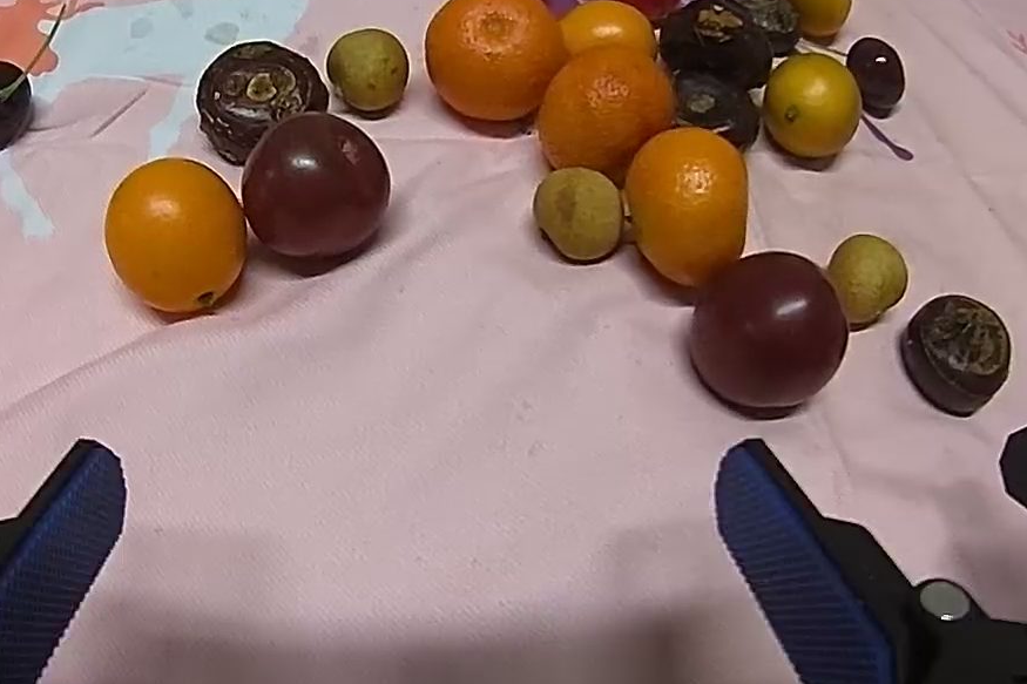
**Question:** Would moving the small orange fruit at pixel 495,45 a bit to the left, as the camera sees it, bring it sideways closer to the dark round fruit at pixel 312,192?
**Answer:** yes

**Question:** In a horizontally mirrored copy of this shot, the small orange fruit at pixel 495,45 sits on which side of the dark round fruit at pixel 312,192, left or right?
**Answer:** left

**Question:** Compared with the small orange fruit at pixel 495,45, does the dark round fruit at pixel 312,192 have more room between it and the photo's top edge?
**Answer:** yes

